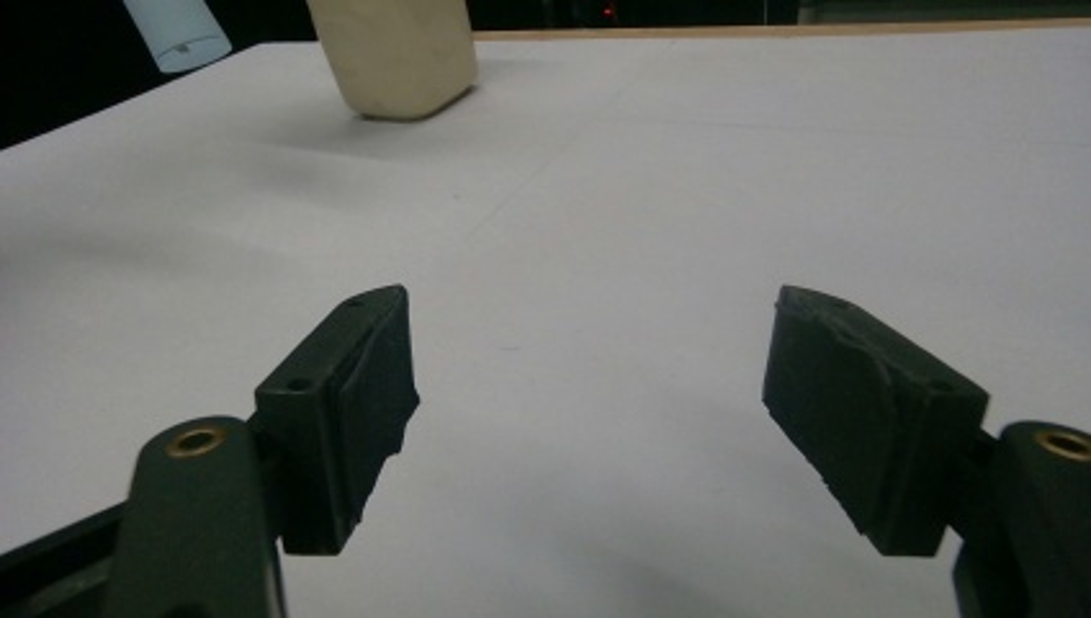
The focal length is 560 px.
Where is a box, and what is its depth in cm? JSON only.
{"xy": [392, 50], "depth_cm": 33.9}
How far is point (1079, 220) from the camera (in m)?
0.194
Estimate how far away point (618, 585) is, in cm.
12.7
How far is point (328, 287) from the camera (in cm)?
23.8
